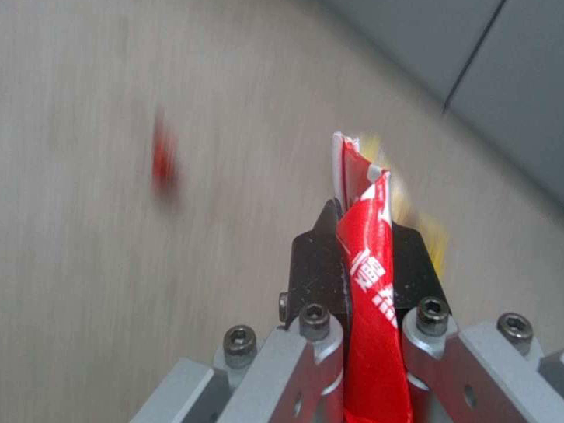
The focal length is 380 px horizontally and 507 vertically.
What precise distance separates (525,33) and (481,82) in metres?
0.11

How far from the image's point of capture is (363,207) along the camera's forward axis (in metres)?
0.11

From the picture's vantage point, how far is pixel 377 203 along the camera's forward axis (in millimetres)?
110

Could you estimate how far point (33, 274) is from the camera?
10.65 inches

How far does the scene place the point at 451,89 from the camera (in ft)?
2.81

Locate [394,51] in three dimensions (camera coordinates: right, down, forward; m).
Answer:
(0.266, -0.285, 0.879)

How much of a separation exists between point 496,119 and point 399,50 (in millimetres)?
257

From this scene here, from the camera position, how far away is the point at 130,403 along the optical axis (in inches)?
9.79

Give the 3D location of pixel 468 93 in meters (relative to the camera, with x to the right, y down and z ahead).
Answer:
(0.434, -0.206, 0.845)

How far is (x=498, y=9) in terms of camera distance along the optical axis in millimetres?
772

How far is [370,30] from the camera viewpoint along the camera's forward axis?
88.6 centimetres

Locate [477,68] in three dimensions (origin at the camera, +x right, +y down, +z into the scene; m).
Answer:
(0.443, -0.245, 0.822)

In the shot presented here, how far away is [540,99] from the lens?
2.598 ft

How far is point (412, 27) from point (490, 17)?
0.546 feet

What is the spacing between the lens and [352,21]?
0.89 meters
